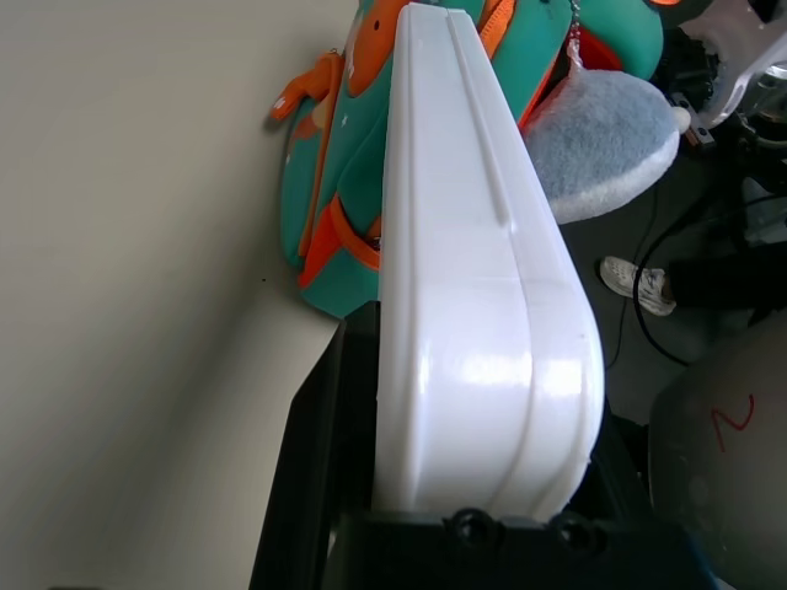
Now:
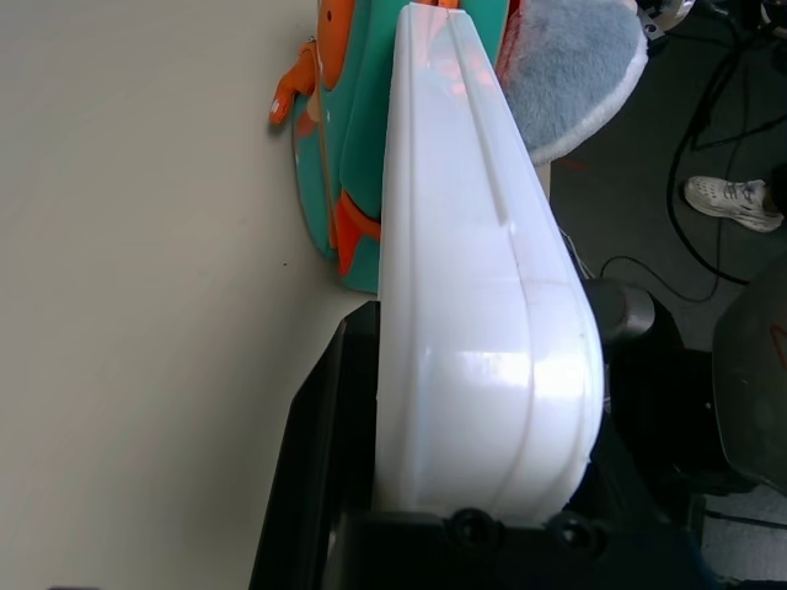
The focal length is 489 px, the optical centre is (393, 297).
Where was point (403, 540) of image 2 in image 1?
on the gripper
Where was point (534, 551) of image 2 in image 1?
on the gripper
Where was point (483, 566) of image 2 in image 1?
on the gripper
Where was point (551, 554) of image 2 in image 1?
on the gripper
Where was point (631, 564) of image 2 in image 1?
on the gripper
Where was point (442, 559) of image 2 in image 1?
on the gripper
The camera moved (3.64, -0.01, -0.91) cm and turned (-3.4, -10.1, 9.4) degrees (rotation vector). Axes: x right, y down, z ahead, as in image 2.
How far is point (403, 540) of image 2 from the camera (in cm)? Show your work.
Same point in image 1: it moves with the camera, so can't triangulate
Depth ≈ 6.1 cm
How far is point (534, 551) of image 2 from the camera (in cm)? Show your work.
Same point in image 1: it moves with the camera, so can't triangulate
Depth ≈ 6.1 cm
